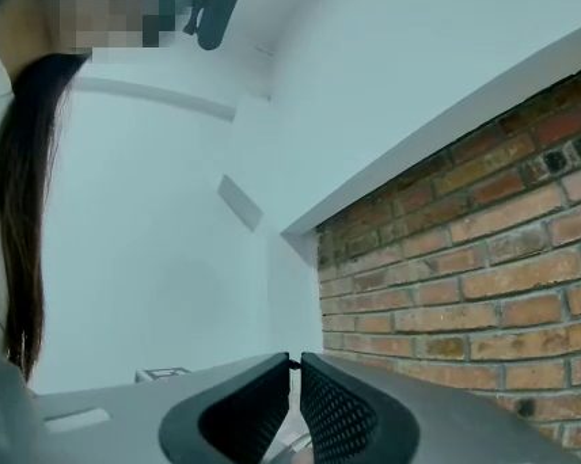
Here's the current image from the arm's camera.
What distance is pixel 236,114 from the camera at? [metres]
Approximately 1.039 m.
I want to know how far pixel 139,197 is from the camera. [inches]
Approximately 28.0 in.
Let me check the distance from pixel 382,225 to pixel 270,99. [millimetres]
Approximately 1143 mm.
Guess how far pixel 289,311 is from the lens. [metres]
Approximately 0.691 m.
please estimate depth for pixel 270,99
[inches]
Approximately 48.1 in.
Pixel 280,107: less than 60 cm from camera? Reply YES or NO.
NO.
